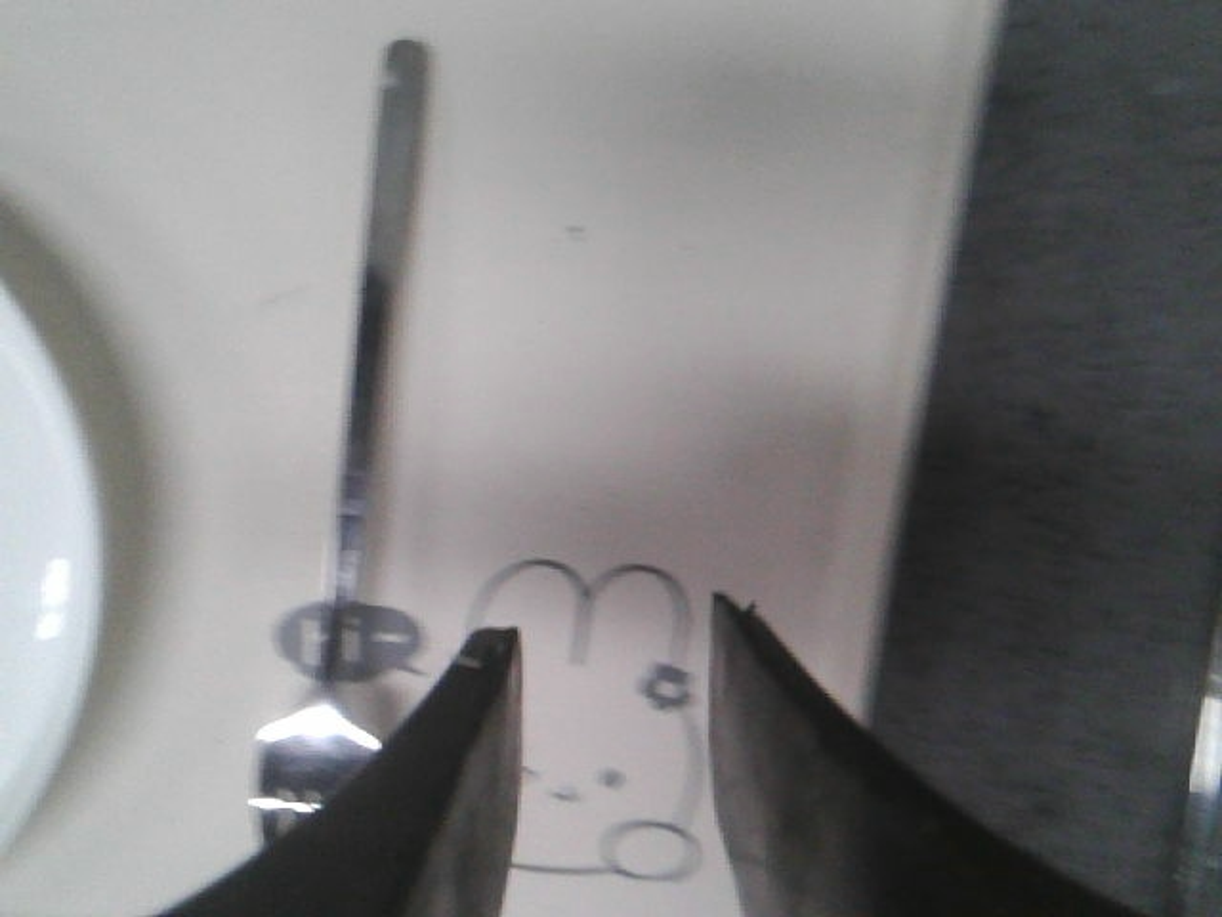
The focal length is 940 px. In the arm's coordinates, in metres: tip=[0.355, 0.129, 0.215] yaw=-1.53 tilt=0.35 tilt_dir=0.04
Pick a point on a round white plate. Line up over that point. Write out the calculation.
Round white plate: pixel (48, 497)
Where the gripper would land: (624, 578)
Gap right in the image: about -0.114 m
Gap up in the image: about 0.022 m
Image right, in the arm's axes = (cos(yaw), sin(yaw)) = (cos(-1.53), sin(-1.53)) = (0.041, -0.999)
Image up, in the arm's axes = (-sin(yaw), cos(yaw)) = (0.999, 0.041)
Move = gap right * image right + gap up * image up = -0.114 * (0.041, -0.999) + 0.022 * (0.999, 0.041) = (0.017, 0.115) m
Target = tip + move = (0.355, 0.129) + (0.017, 0.115) = (0.372, 0.244) m
Distance to move = sqrt(0.017^2 + 0.115^2) = 0.116 m
Lined up already (within 0.02 m)? 0.116 >= 0.02, so no
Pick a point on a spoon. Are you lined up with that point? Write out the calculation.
Spoon: pixel (312, 749)
Where the gripper would land: (624, 578)
Gap right in the image: about -0.068 m
Gap up in the image: about -0.035 m
Image right, in the arm's axes = (cos(yaw), sin(yaw)) = (cos(-1.53), sin(-1.53)) = (0.041, -0.999)
Image up, in the arm's axes = (-sin(yaw), cos(yaw)) = (0.999, 0.041)
Move = gap right * image right + gap up * image up = -0.068 * (0.041, -0.999) + (-0.035) * (0.999, 0.041) = (-0.038, 0.066) m
Target = tip + move = (0.355, 0.129) + (-0.038, 0.066) = (0.317, 0.195) m
Distance to move = sqrt((-0.038)^2 + 0.066^2) = 0.076 m
Lined up (within 0.02 m)? 0.076 >= 0.02, so no
